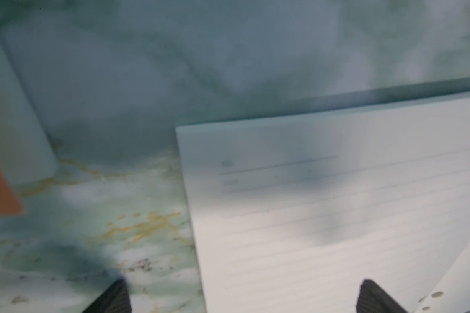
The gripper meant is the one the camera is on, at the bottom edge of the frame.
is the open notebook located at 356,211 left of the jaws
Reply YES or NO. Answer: NO.
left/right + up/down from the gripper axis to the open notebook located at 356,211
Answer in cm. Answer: The gripper should go 5 cm right and 2 cm up.
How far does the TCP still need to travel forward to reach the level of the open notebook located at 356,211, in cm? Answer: 2 cm ahead.
